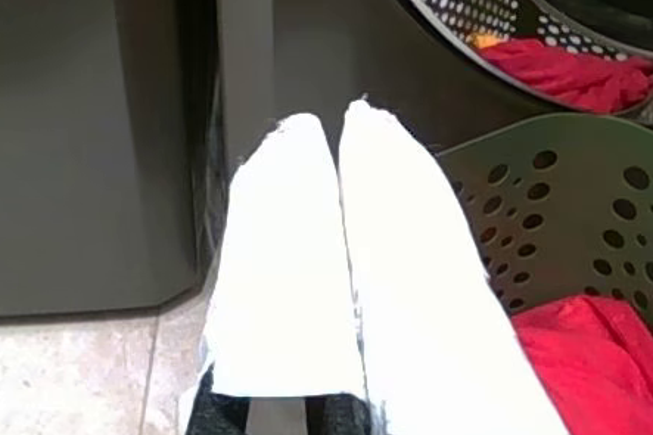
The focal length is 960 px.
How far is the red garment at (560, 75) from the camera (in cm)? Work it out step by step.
True span ≈ 11.2 cm
Edge pixels: (492, 63), (650, 91)
Span in pixels = √((650 - 492)² + (91 - 63)²) = 160 px
Depth = focal length · true span / span in pixels = 960 · 11.2 / 160 = 67.2 cm
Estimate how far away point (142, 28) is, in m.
0.70
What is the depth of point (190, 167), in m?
0.82
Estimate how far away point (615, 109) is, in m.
0.68
